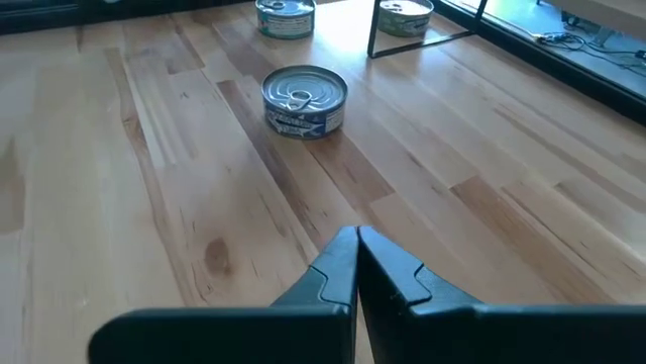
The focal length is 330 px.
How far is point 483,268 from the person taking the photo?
0.240 meters

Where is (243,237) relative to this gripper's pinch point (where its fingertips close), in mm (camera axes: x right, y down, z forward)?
(-74, 22, 136)

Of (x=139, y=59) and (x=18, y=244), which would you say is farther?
(x=139, y=59)

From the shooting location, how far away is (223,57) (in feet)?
1.386

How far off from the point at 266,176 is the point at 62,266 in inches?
6.17

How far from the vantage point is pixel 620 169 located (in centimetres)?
32.3

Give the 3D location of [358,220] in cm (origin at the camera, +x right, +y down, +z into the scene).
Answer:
(2.4, 3.0, 26.2)

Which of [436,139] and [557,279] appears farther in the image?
[436,139]

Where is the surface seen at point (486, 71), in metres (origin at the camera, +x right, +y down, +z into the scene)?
(0.212, -0.150, 0.440)

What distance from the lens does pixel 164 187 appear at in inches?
10.69

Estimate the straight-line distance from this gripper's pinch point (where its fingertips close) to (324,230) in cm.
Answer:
14.7

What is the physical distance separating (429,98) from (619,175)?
201 millimetres

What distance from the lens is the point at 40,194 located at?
0.849ft

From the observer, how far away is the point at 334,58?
0.437m

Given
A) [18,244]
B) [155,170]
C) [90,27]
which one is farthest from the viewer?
[90,27]

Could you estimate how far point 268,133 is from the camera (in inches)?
12.81

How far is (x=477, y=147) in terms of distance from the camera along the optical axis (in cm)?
33.2

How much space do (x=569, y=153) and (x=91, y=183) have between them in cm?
45.2

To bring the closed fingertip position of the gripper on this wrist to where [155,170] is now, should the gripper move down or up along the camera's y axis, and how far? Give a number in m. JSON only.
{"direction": "up", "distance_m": 0.029}

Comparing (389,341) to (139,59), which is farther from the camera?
(139,59)

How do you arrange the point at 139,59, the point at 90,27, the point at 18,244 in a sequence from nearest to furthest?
the point at 18,244
the point at 139,59
the point at 90,27

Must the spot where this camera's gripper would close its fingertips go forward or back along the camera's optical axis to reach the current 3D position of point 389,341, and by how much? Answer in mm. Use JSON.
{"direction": "back", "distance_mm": 39}

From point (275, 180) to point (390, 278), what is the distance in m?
0.225

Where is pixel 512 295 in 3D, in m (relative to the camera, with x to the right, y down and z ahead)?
(0.128, 0.079, 0.227)

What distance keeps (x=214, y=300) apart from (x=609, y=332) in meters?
0.214

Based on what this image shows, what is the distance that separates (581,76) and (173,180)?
495 millimetres

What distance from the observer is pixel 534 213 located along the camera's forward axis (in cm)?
27.8
